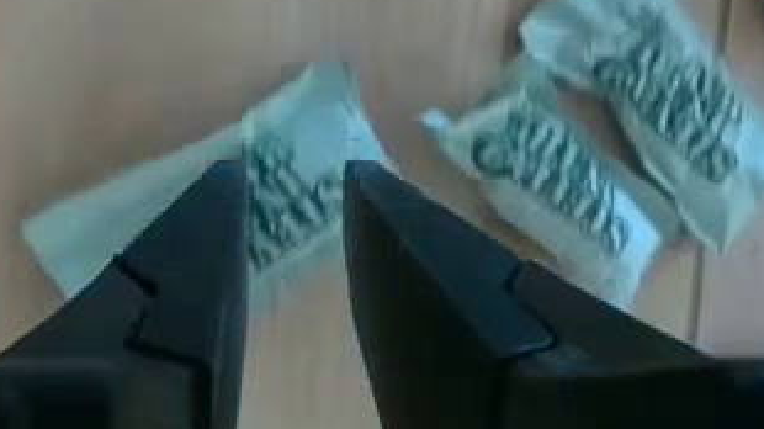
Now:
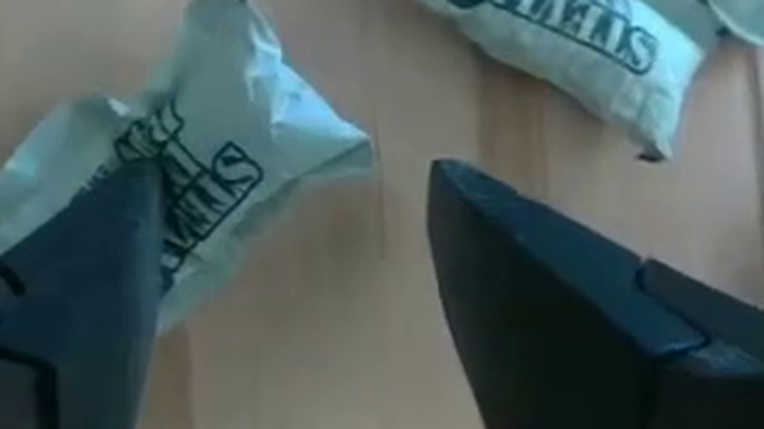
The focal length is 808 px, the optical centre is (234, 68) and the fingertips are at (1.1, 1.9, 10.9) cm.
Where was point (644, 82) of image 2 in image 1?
[613, 262]
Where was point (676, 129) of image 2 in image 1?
[630, 302]
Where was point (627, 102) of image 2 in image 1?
[598, 275]
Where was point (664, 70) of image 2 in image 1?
[630, 254]
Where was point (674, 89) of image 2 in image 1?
[634, 272]
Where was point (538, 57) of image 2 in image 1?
[538, 226]
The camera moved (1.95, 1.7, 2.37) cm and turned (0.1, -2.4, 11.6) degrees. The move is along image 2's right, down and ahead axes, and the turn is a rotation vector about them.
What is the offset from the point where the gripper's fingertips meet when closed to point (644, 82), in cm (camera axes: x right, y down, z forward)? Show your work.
In image 1: (613, 262)
Lens distortion: small
With the camera's turn undone = (613, 262) rotated by (-0.1, 2.4, -11.6) degrees = (688, 182)
Parallax in y = 182 - 82 = 100 px
Pixels from centre = 182 - 68 = 114 px
Depth = (focal length * move down - pixels from centre * move ahead) / parallax = (808 * 1.7 - 114 * 2.37) / 100 = (1373.6 - 270.18) / 100 = 1103.42 / 100 = 11.0 cm
Right of the camera = (x - centre x) * depth / focal length = (644 - 234) * 11.0 / 808 = 5.6 cm
Down from the camera = (y - centre y) * depth / focal length = (82 - 68) * 11.0 / 808 = 0.2 cm
From the fingertips = (right, down, depth) - fingertips = (5.6, 0.2, 11.0) - (1.1, 1.9, 10.9) = (4.5, -1.7, 0.1) cm
Is that point where the fingertips would close? maybe
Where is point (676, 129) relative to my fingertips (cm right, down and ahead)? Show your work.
In image 1: (630, 302)
Lens distortion: small
With the camera's turn undone = (630, 302) rotated by (-0.1, 2.4, -11.6) degrees = (713, 219)
Parallax in y = 219 - 129 = 90 px
Pixels from centre = 219 - 68 = 151 px
Depth = (focal length * move down - pixels from centre * move ahead) / parallax = (808 * 1.7 - 151 * 2.37) / 90 = (1373.6 - 357.87) / 90 = 1015.73 / 90 = 11.3 cm
Right of the camera = (x - centre x) * depth / focal length = (676 - 234) * 11.3 / 808 = 6.2 cm
Down from the camera = (y - centre y) * depth / focal length = (129 - 68) * 11.3 / 808 = 0.9 cm
From the fingertips = (right, down, depth) - fingertips = (6.2, 0.9, 11.3) - (1.1, 1.9, 10.9) = (5.1, -1.0, 0.4) cm
Is that point where the fingertips would close? no
